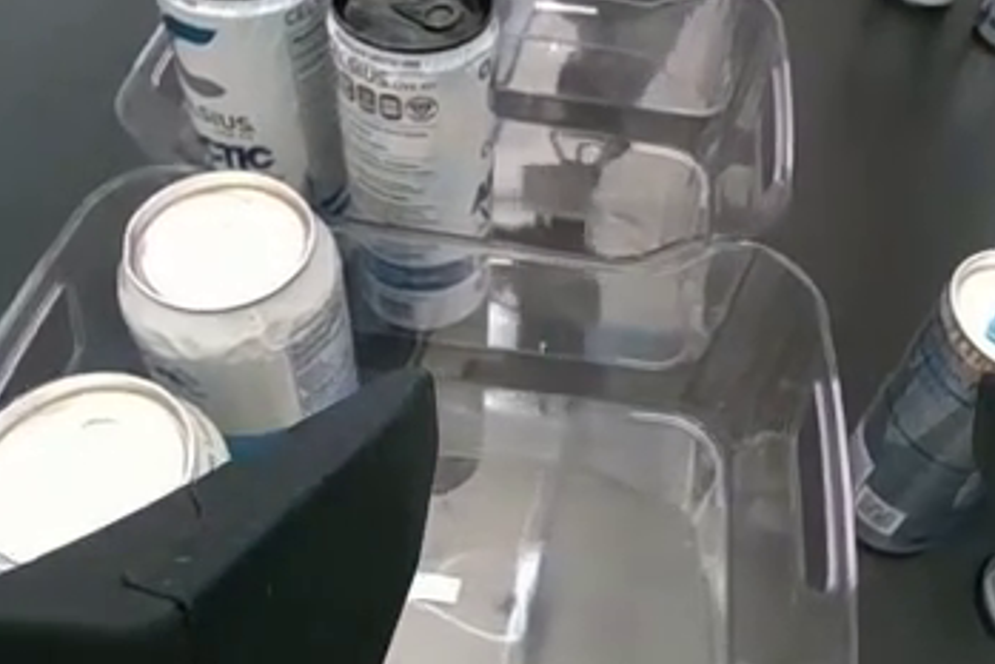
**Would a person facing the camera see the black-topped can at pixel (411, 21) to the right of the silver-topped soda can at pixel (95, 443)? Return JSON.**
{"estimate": "no"}

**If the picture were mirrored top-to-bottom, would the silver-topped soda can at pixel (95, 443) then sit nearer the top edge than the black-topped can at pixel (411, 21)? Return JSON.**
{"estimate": "yes"}

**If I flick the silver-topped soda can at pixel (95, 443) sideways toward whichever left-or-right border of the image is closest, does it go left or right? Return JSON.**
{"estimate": "left"}

